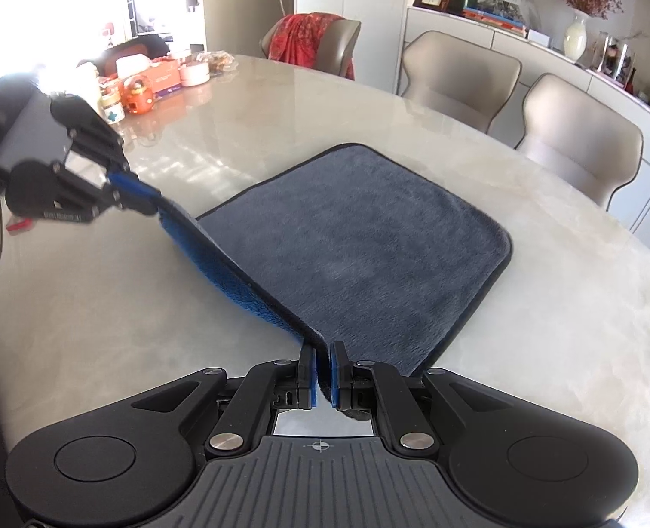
Tell me the distance from the viewpoint to the surface at (412, 69). Report lengths in centimetres. Leave out the unit. Answer: 103.9
Let me know the depth of the surface at (310, 197). Report lengths in centimetres. Leave out the unit. Answer: 37.1
How much deeper does the surface at (126, 92) sit in the image than the surface at (155, 269)? Report lengths in centimetres. Leave out the unit. Answer: 25.2
When you look at this photo, can you tell me which of the two, the surface at (513, 371) or the red cloth @ (308, 36), is positioned farther away from the camera that took it? Answer: red cloth @ (308, 36)
I need to know if the surface at (423, 275) is closer than 14 centimetres to the camera. Return a boolean. Answer: false
How far off is the surface at (356, 219) from whoever took this picture? Report lengths in centimetres. Leave out the unit. Answer: 34.7
Based on this photo, what's the distance between the surface at (412, 69) and the red cloth @ (308, 36)? Report lengths in centimetres. Leave out the unit. Answer: 43.3
Can you measure the surface at (155, 269) to the surface at (356, 219)? Report lengths in centimetres. Leave out the unit. Answer: 22.1
